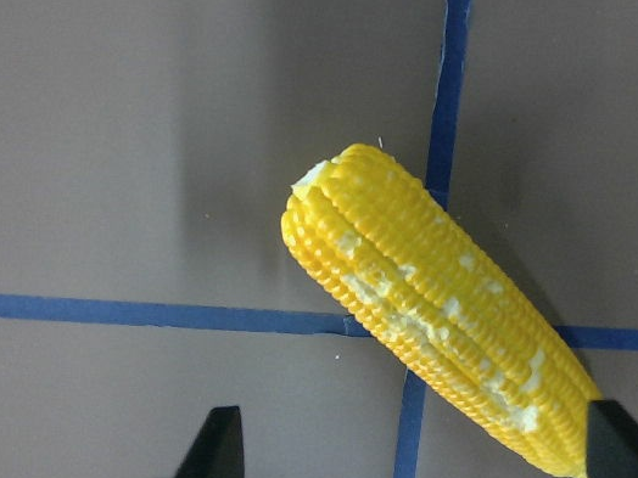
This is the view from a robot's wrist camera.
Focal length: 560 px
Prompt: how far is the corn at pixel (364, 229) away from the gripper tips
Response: about 57 millimetres

